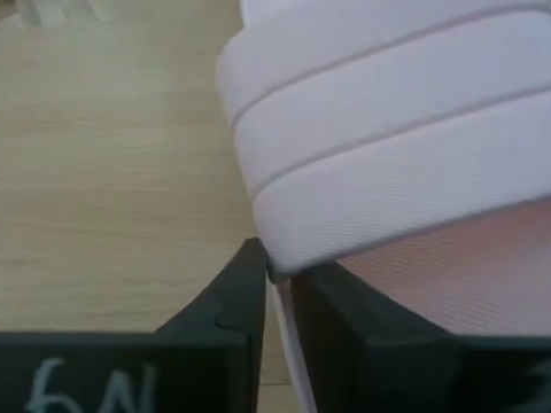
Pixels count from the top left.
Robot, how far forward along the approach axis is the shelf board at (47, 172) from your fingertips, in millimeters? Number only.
75
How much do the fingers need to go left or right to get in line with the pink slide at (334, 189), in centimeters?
right 1.3
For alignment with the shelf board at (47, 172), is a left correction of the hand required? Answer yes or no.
Yes
